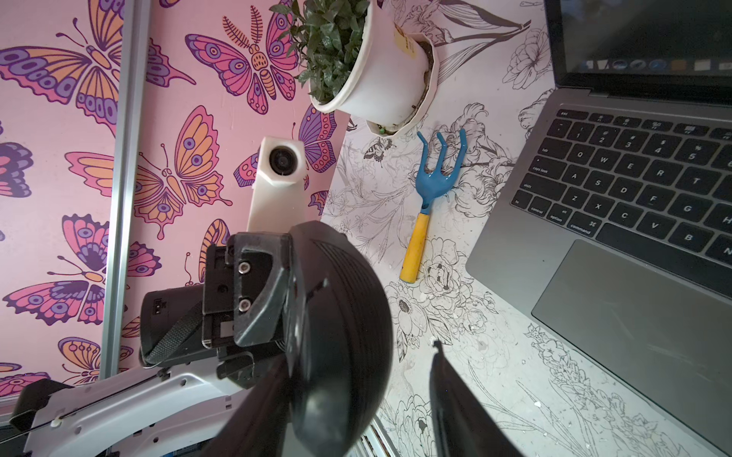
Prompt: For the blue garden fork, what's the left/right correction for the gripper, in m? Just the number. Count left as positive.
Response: -0.107

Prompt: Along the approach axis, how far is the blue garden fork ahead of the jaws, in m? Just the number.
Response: 0.306

